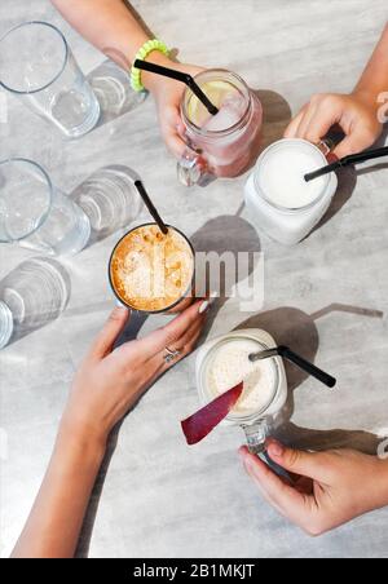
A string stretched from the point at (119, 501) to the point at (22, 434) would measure 4in.
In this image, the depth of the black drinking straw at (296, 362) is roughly 28in.
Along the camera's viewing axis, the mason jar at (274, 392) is 29in out.
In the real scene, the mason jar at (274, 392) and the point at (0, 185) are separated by 13in, point to point.
